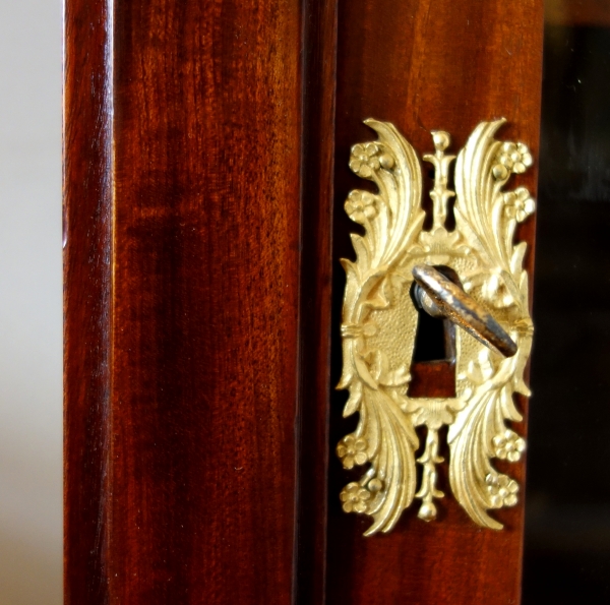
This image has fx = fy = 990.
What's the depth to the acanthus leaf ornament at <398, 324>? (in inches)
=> Maybe 8.0 inches.
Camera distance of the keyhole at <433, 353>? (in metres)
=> Close to 0.209 metres.
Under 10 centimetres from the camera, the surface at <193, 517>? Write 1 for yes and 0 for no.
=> 0
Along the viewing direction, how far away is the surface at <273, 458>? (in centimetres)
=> It's 18.6 centimetres away.
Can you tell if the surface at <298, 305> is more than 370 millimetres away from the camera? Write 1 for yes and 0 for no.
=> 0
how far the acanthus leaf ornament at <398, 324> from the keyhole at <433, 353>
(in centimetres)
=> Around 1.2 centimetres, point to point.
